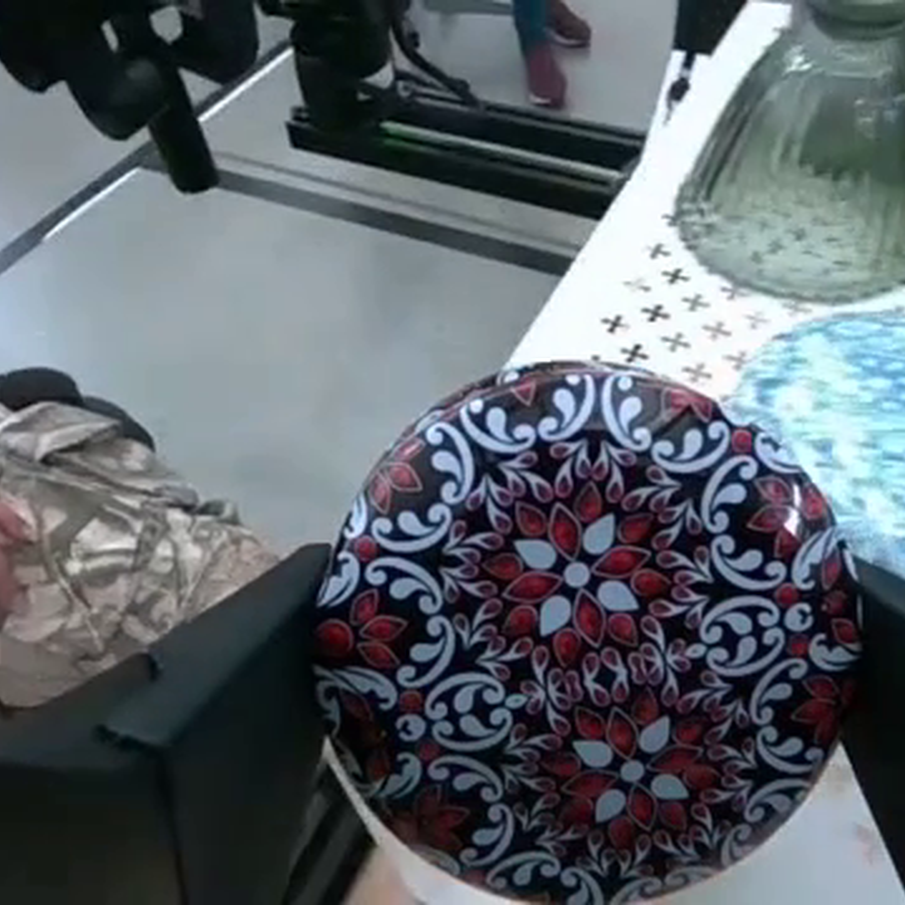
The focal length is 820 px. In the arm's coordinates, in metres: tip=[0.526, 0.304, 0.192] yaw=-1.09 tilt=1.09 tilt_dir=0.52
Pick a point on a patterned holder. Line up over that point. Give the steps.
Patterned holder: at (584, 617)
Going straight down, the gripper lands at: (585, 588)
Error right in the picture ≈ 0.000 m
Error up in the picture ≈ -0.013 m
Picture right, in the arm's axes = (cos(yaw), sin(yaw)) = (cos(-1.09), sin(-1.09)) = (0.462, -0.887)
Picture up, in the arm's axes = (-sin(yaw), cos(yaw)) = (0.887, 0.462)
Move = error right * picture right + error up * picture up = 0.000 * (0.462, -0.887) + (-0.013) * (0.887, 0.462) = (-0.012, -0.006) m
New position = tip + move = (0.526, 0.304) + (-0.012, -0.006) = (0.514, 0.298) m
Distance to move = sqrt((-0.012)^2 + (-0.006)^2) = 0.013 m
Lined up already (within 0.02 m)? 0.013 < 0.02, so yes
